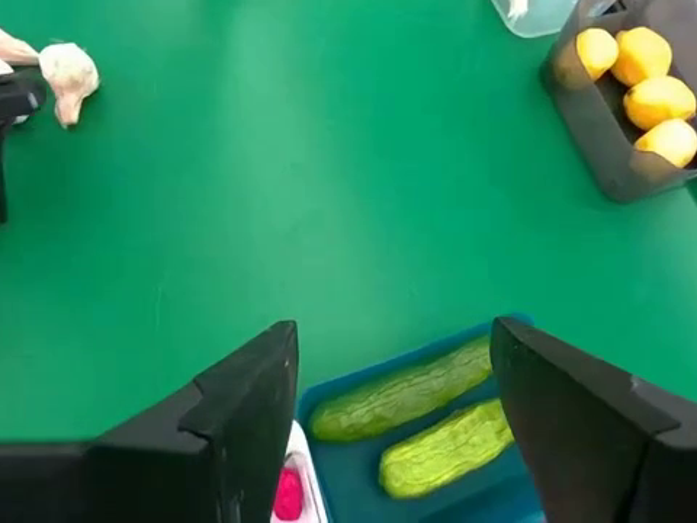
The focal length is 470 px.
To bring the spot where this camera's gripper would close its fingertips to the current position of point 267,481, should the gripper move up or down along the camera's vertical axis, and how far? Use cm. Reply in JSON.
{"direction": "down", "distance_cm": 2.2}

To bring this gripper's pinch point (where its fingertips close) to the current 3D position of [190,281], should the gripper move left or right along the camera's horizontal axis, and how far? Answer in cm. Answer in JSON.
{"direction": "left", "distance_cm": 14.1}

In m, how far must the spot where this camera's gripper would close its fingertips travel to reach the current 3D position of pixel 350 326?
0.292

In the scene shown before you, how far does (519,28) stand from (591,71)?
3.91 inches

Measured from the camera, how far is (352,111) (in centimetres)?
46.8

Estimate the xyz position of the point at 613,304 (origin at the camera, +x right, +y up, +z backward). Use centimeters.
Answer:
(25.0, -4.1, -44.3)

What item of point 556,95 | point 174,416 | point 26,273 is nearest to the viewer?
point 174,416

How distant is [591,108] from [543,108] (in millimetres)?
57

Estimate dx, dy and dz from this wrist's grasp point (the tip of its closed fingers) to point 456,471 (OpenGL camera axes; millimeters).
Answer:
(68, -132, -228)

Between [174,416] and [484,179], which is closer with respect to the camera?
[174,416]

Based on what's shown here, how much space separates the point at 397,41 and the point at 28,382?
1.529 feet

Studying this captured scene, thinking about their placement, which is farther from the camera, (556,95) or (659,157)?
(556,95)

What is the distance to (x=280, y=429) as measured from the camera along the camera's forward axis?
0.094 m

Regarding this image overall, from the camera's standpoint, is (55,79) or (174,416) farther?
(55,79)

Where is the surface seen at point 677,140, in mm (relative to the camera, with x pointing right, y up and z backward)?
(313, 115, -445)

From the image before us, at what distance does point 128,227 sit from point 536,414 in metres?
0.389

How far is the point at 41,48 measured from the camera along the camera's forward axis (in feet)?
1.448

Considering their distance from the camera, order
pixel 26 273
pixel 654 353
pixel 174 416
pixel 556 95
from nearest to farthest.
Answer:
pixel 174 416, pixel 26 273, pixel 654 353, pixel 556 95

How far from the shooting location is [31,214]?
0.390m

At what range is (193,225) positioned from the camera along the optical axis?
0.407m

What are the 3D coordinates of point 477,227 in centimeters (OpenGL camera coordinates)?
(12.2, 3.2, -44.7)

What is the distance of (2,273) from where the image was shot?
1.220 ft

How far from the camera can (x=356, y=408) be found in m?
0.339

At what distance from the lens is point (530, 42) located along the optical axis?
532mm

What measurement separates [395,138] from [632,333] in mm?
289

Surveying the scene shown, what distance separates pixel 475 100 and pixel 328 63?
158 mm

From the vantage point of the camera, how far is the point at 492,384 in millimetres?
384
